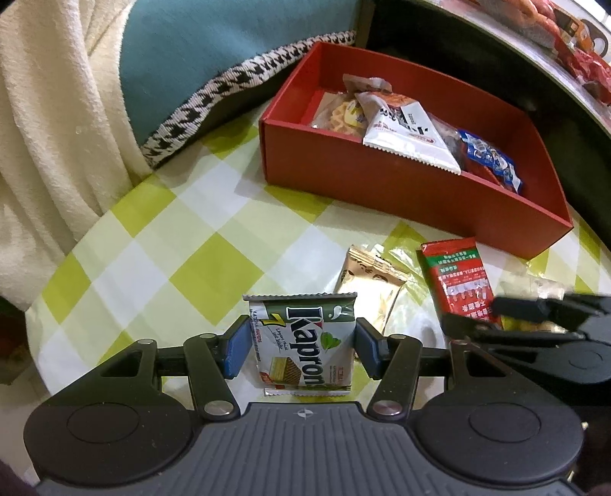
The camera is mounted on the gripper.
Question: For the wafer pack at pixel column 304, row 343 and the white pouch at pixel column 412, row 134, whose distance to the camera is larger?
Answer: The white pouch

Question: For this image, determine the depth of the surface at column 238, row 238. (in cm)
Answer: Approx. 22.8 centimetres

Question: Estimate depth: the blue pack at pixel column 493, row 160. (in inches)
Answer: Approx. 9.4 inches

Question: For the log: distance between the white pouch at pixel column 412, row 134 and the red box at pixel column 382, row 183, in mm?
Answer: Approx. 47 millimetres

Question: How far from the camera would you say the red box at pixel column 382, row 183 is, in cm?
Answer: Approx. 21.3 centimetres

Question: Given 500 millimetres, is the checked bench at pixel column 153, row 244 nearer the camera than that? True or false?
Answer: True

